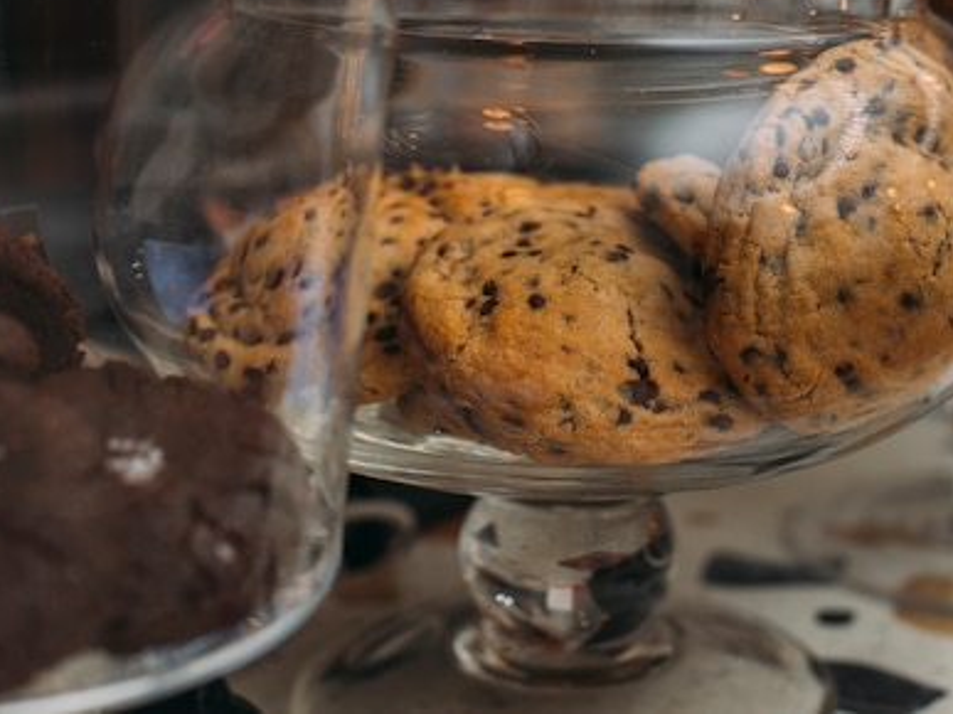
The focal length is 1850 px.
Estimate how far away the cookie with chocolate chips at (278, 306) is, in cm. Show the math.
Opposite edges: (352, 193), (213, 379)
Physical size ≈ 5.5 cm
Apparent size = √((352 − 213)² + (379 − 193)²) = 232 px
Distance from the camera = focal length × physical size ÷ apparent size = 1850 × 5.5 ÷ 232 = 43.9 cm
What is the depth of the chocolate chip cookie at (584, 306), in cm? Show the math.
Opposite edges: (536, 188), (667, 462)
Physical size ≈ 8.0 cm
Apparent size = √((667 − 536)² + (462 − 188)²) = 304 px
Distance from the camera = focal length × physical size ÷ apparent size = 1850 × 8.0 ÷ 304 = 48.7 cm
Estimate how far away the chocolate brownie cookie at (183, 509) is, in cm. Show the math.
Opposite edges: (123, 361), (187, 641)
Physical size ≈ 6.0 cm
Apparent size = √((187 − 123)² + (641 − 361)²) = 287 px
Distance from the camera = focal length × physical size ÷ apparent size = 1850 × 6.0 ÷ 287 = 38.7 cm
